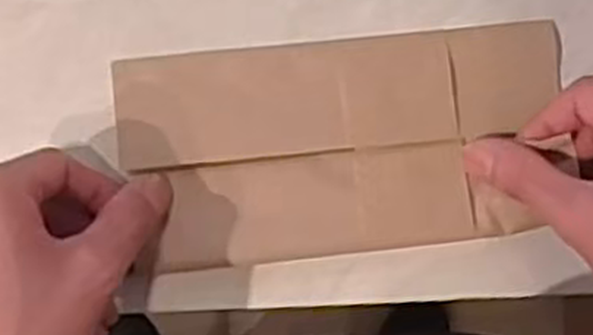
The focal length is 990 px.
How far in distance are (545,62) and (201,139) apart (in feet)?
0.533

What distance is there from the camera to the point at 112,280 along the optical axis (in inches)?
14.78

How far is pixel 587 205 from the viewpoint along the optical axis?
15.64 inches

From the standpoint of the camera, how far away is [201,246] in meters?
0.429

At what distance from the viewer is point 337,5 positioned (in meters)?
0.450

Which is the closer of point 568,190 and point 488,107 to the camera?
point 568,190

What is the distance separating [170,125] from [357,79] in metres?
0.085

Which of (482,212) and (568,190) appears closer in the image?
(568,190)

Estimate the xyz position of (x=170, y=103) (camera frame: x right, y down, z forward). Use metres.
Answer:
(-0.055, -0.028, 0.436)

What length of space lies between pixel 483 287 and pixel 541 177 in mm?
62

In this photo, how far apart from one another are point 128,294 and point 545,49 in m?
0.219

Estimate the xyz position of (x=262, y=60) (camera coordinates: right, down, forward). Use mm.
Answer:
(-15, -47, 439)

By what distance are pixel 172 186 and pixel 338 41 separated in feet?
0.320

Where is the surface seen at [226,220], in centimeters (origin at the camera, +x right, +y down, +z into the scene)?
(-3.0, 2.3, 43.2)

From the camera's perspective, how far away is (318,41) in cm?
44.0

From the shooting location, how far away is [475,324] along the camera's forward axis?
1.322 metres

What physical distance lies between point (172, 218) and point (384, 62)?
117 millimetres

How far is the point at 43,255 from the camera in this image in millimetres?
360

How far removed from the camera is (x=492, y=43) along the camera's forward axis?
450 mm

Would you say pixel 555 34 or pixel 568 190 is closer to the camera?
pixel 568 190

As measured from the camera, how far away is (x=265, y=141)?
43.8cm
